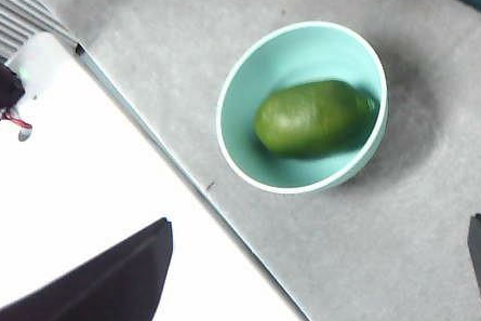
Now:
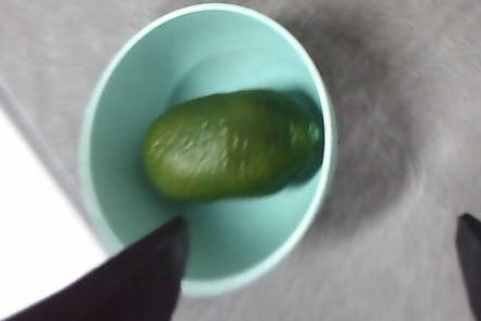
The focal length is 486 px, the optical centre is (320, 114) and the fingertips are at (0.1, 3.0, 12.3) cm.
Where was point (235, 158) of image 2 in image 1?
[321, 113]
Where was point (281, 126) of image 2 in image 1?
[351, 97]
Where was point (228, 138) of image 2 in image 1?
[316, 103]
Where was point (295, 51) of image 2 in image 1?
[363, 44]
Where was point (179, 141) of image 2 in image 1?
[283, 107]
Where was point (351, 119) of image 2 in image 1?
[394, 105]
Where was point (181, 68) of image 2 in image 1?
[277, 74]
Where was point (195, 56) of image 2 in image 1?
[289, 64]
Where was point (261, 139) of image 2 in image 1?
[337, 103]
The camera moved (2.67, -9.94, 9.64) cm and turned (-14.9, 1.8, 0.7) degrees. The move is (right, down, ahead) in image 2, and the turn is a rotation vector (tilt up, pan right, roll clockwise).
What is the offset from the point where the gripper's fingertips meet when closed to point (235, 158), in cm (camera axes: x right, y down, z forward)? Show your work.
Match in image 1: (321, 113)
Lens distortion: small
Without the rotation = (321, 113) rotated by (14.9, -1.8, -0.7) degrees = (305, -16)
Shift in y = -16 - 158 = -174 px
Pixels from centre = -16 - 114 = -130 px
Depth = (focal length * move down - pixels from centre * move ahead) / shift = (486 * (-9.94) - (-130) * 9.64) / (-174) = (-4830.84 - (-1253.2)) / (-174) = -3577.64 / (-174) = 20.6 cm
Right of the camera = (x - centre x) * depth / focal length = (235 - 320) * 20.6 / 486 = -3.6 cm
Down from the camera = (y - centre y) * depth / focal length = (158 - 114) * 20.6 / 486 = 1.9 cm
Offset = (right, down, depth) - fingertips = (-3.6, 1.9, 20.6) - (0.1, 3.0, 12.3) = (-3.7, -1.1, 8.3) cm
If I closed now, would that point be between the fingertips? no
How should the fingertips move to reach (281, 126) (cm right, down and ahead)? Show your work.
Match in image 1: (351, 97)
Lens distortion: small
Without the rotation = (351, 97) rotated by (14.9, -1.8, -0.7) degrees = (336, -34)
Shift in y = -34 - 126 = -160 px
Pixels from centre = -34 - 114 = -148 px
Depth = (focal length * move down - pixels from centre * move ahead) / shift = (486 * (-9.94) - (-148) * 9.64) / (-160) = (-4830.84 - (-1426.72)) / (-160) = -3404.12 / (-160) = 21.3 cm
Right of the camera = (x - centre x) * depth / focal length = (281 - 320) * 21.3 / 486 = -1.7 cm
Down from the camera = (y - centre y) * depth / focal length = (126 - 114) * 21.3 / 486 = 0.5 cm
Offset = (right, down, depth) - fingertips = (-1.7, 0.5, 21.3) - (0.1, 3.0, 12.3) = (-1.8, -2.5, 9.0) cm
If I closed now, would that point be between the fingertips? no
